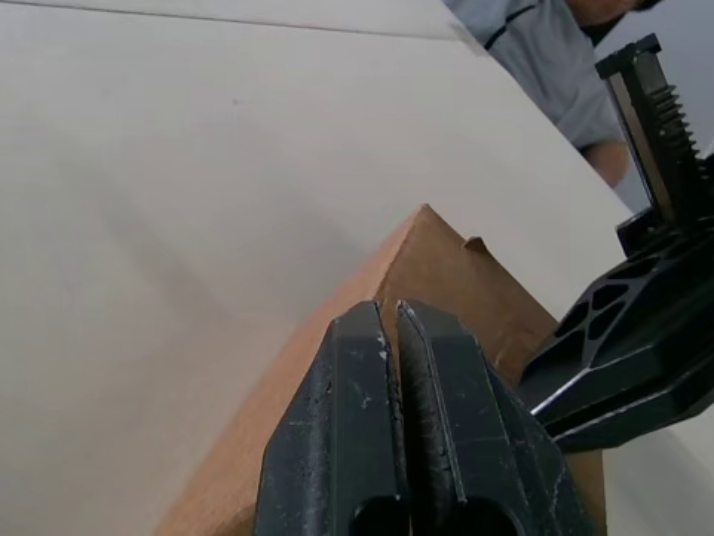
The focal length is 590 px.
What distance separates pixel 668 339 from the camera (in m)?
0.12

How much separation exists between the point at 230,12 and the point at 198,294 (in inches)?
7.36

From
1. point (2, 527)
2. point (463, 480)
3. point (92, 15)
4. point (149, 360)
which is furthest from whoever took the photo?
point (92, 15)

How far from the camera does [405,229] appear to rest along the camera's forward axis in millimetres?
144

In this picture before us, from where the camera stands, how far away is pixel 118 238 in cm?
17.3

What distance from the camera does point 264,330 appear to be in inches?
7.36

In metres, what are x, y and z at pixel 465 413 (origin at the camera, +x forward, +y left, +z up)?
(0.065, -0.012, -0.016)

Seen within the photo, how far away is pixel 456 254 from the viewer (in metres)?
0.14

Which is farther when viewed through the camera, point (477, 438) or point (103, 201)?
point (103, 201)

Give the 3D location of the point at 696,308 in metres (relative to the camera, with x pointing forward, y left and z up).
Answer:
(0.124, -0.070, -0.008)

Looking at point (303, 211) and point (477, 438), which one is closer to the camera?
point (477, 438)

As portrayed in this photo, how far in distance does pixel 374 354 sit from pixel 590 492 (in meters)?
0.07

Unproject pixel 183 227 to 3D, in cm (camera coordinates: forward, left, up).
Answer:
(19.2, 5.7, 1.3)

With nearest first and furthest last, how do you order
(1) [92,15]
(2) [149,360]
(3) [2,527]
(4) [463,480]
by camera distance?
(4) [463,480] → (3) [2,527] → (2) [149,360] → (1) [92,15]

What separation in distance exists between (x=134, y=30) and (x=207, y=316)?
13.8 cm

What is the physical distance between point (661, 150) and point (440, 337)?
0.11 meters

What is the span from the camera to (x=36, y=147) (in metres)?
0.17

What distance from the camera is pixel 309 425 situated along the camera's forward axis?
6.8 centimetres

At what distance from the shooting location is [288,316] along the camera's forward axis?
0.20 metres

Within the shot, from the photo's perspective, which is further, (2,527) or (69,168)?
(69,168)

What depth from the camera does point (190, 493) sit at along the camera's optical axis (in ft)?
0.44

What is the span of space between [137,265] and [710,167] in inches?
6.27
